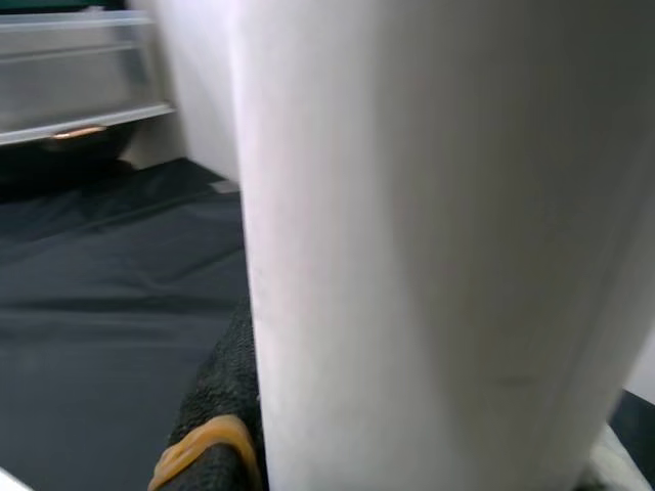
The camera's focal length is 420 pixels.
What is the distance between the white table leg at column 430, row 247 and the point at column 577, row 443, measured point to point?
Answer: around 40 mm
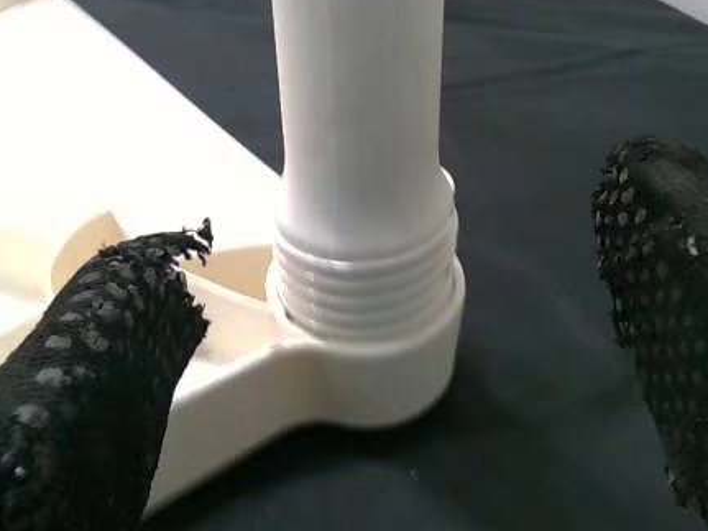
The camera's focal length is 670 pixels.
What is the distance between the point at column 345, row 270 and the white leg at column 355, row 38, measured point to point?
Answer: around 50 mm
